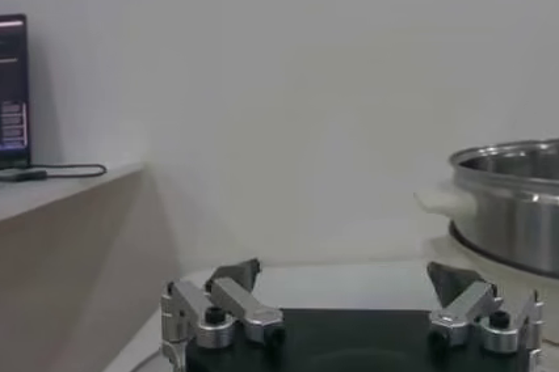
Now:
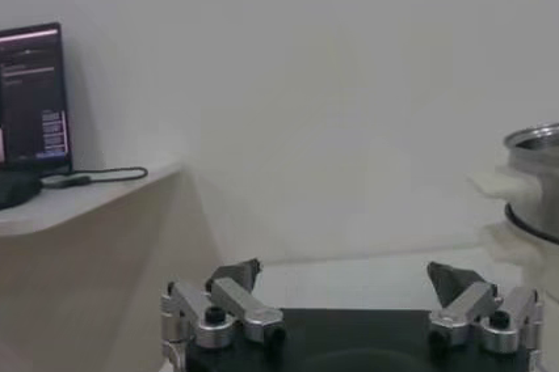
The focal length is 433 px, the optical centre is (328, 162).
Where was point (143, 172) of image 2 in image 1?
[102, 169]
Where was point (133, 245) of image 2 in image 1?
[90, 243]
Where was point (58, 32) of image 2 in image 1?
[23, 23]
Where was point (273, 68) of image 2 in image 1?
[241, 74]
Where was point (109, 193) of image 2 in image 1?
[65, 189]
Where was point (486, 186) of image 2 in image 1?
[427, 201]
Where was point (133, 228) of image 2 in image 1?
[91, 226]
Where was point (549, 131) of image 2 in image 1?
[494, 151]
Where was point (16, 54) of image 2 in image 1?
out of view
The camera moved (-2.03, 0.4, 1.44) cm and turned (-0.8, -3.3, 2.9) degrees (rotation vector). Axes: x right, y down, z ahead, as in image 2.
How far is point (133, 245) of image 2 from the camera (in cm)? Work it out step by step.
Same point in image 1: (90, 243)
Lens distortion: small
With the camera's turn undone = (90, 243) rotated by (0.8, 3.3, -2.9) degrees = (126, 245)
Parallax in x = 126 - 133 = -7 px, too small to triangulate
Estimated depth ≈ 80.6 cm
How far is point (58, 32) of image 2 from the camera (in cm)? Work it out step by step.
Same point in image 1: (23, 23)
Lens distortion: small
With the camera's turn undone = (23, 23) rotated by (0.8, 3.3, -2.9) degrees = (51, 36)
Parallax in x = 51 - 58 = -7 px, too small to triangulate
Estimated depth ≈ 74.6 cm
